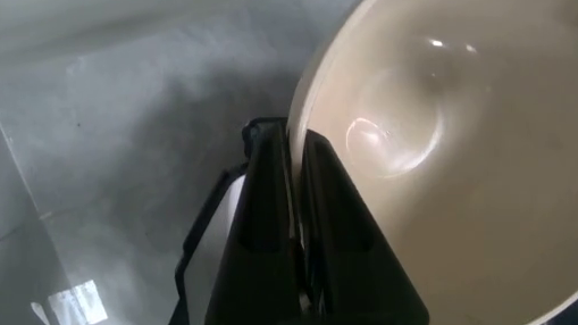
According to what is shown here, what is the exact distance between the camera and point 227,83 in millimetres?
634

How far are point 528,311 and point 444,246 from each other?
0.128 feet

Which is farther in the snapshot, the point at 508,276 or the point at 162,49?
the point at 162,49

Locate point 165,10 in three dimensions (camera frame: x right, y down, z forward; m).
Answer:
(-0.147, -0.179, 0.422)

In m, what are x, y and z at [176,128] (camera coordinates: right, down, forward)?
(-0.195, -0.058, 0.623)

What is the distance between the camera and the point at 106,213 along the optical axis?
61.7cm

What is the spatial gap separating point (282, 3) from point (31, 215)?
549 mm

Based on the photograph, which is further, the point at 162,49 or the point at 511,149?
the point at 162,49

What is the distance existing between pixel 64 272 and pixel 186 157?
11.61 inches

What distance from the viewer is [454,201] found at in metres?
0.182

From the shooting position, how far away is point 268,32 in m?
0.637

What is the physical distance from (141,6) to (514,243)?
1.277ft

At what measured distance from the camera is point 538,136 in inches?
6.88

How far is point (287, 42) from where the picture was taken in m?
0.649

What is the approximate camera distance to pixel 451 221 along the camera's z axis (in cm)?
18.0

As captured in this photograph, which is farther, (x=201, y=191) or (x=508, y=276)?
(x=201, y=191)

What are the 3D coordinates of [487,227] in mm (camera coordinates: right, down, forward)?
(92, 30, 176)

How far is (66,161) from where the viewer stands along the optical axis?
0.582 meters

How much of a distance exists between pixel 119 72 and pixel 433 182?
550 mm

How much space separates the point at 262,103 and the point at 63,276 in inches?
18.15

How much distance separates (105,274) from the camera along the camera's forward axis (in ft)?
2.089
